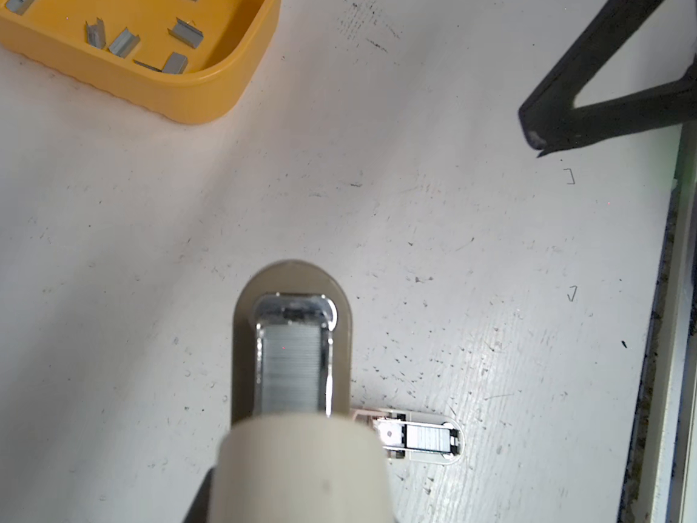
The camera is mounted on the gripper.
[request] What's the distance from my viewpoint to the point at (124, 486)? In centimeters, please.
[reply] 23.4
[request] what depth is the point at (680, 346) at
In centimeters, please.
[reply] 32.6
[request] whether the small beige stapler near (291, 331) is farther from the viewer than the yellow tray near (212, 97)
Yes or no?
[reply] no
[request] From the yellow tray near (212, 97), how far is the small beige stapler near (291, 331)? In centimeters, please.
[reply] 24.0
[request] What's the camera's distance to the point at (105, 43)? In centimeters, please.
[reply] 30.8
[request] I'd like to know the distance between the point at (0, 178) and the point at (363, 255). In centimeters, please.
[reply] 27.4
[request] How far does the camera sit from the point at (0, 178)? In centimeters, please.
[reply] 26.7
[request] Length of the straight line joining the point at (105, 43) and the point at (391, 402)? In centimeters, please.
[reply] 34.2
